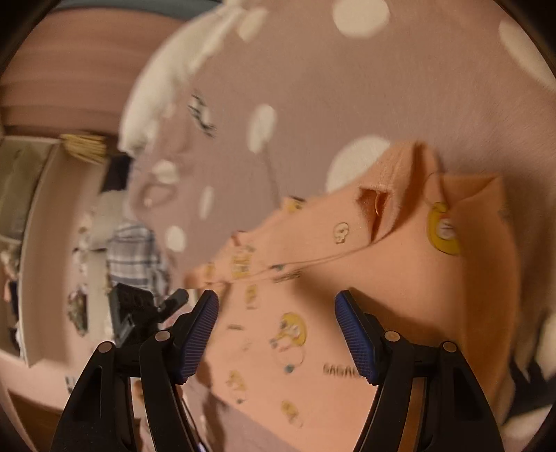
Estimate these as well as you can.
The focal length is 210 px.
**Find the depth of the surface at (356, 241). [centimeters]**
around 12.0cm

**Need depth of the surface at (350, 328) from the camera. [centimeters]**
around 9.2cm

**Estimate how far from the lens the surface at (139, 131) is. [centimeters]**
around 48.3cm

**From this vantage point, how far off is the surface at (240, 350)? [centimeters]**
around 21.1cm

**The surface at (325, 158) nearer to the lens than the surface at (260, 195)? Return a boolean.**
true

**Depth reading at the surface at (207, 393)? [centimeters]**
around 30.7cm

